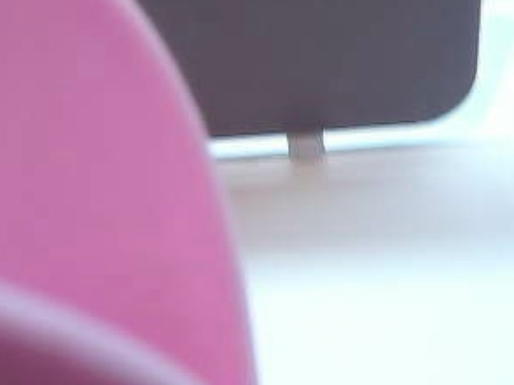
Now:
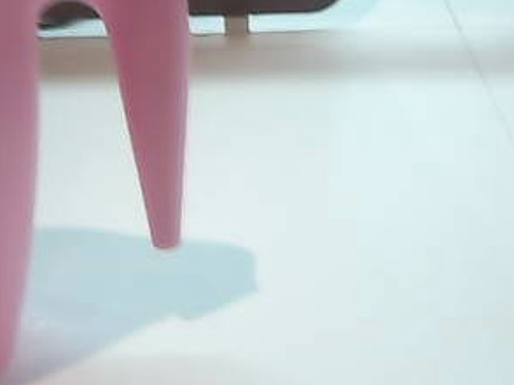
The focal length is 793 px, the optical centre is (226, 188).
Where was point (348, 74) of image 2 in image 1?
[495, 245]
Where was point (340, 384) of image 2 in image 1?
out of view
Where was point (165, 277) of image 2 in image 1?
out of view
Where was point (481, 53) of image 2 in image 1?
out of view
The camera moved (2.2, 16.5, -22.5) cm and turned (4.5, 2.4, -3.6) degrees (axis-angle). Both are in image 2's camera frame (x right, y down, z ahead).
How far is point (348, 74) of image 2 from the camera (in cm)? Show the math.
Same point in image 1: (495, 245)
Lens distortion: small
Without the rotation = (495, 245) rotated by (-4.5, -2.4, 3.6) degrees = (455, 323)
Disparity in y = 323 - 74 = 249 px
Pixels from centre = 323 - 188 = 135 px
Depth = (focal length * move down - pixels from centre * move ahead) / disparity = (793 * 16.5 - 135 * (-22.5)) / 249 = (13084.5 - (-3037.5)) / 249 = 16122 / 249 = 64.7 cm
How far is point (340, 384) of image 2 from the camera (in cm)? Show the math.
Same point in image 1: out of view, so can't triangulate
Estimated depth ~ 35.2 cm
